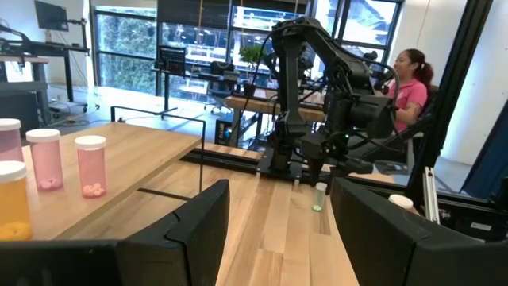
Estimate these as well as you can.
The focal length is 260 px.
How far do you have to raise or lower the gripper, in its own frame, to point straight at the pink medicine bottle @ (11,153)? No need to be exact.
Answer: 5 centimetres down
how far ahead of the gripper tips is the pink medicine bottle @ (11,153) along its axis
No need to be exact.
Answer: ~16 centimetres
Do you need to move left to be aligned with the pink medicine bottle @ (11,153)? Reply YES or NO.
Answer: YES
